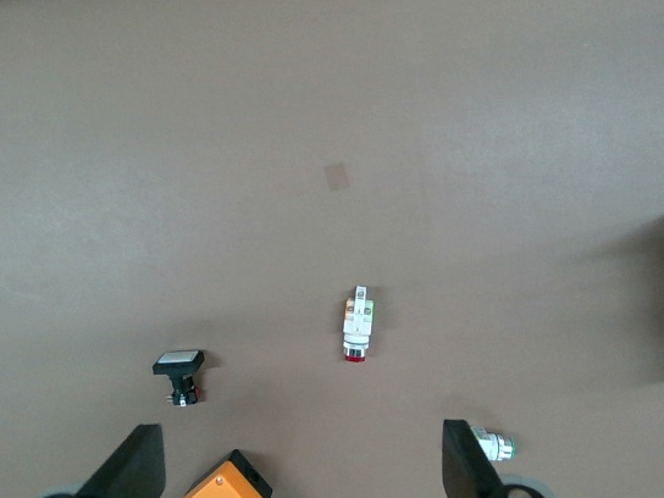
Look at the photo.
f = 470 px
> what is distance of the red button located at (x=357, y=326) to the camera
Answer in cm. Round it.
About 51 cm.
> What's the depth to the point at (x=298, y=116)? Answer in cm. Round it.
About 54 cm.
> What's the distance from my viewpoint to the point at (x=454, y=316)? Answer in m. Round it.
About 0.54 m.
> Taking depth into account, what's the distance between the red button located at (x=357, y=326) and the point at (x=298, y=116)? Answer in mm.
About 244 mm.
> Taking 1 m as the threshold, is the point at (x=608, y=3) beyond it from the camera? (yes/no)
No.
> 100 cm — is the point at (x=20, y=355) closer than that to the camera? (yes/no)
Yes.
